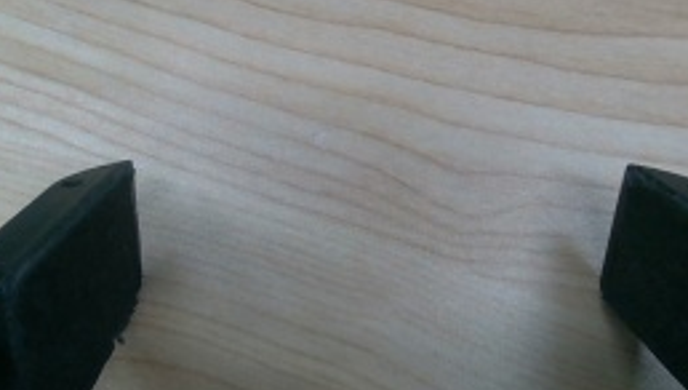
When you look at this photo, can you tell me which of the two, point 564,383 or point 564,78, is positioned farther away from the camera that took it?
point 564,78
Give the 3D distance separating point 396,156 and point 564,78. (in mm) A rough figure will do. Just the number.
41
What is the distance between the camera and point 654,97? (in mm) A rough figure will do. Just the number.
122
